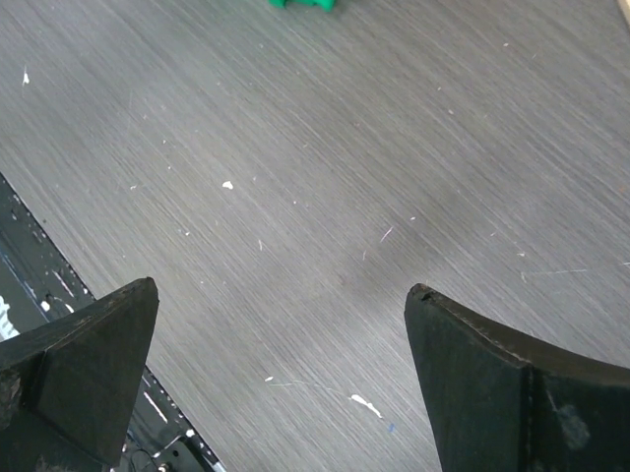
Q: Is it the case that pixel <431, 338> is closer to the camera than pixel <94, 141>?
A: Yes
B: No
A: A
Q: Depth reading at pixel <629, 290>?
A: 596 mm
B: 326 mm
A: B
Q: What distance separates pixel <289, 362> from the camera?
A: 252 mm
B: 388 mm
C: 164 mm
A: B
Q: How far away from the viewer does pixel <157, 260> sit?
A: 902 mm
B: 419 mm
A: B
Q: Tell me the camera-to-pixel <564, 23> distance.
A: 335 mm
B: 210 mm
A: A
